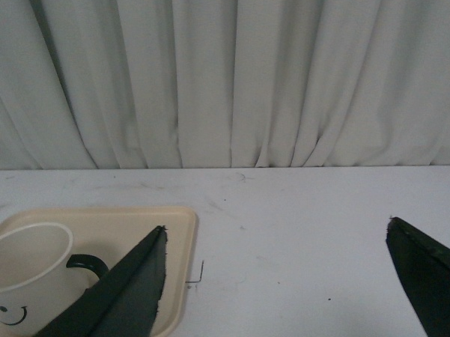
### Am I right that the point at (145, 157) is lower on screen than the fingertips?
No

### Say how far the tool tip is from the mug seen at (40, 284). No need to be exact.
Around 30 centimeters

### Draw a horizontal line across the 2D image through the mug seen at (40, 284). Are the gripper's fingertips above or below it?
Above

